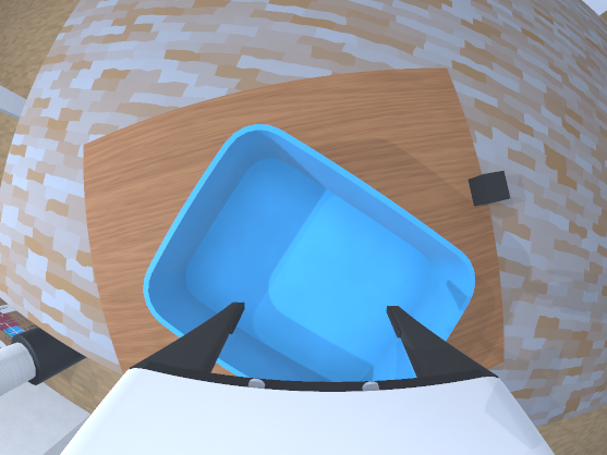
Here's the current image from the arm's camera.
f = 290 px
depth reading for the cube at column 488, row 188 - 27.6 centimetres
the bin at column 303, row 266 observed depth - 30.3 centimetres
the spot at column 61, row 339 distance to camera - 30.0 centimetres
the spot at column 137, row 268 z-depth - 30.4 centimetres
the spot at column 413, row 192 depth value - 31.0 centimetres
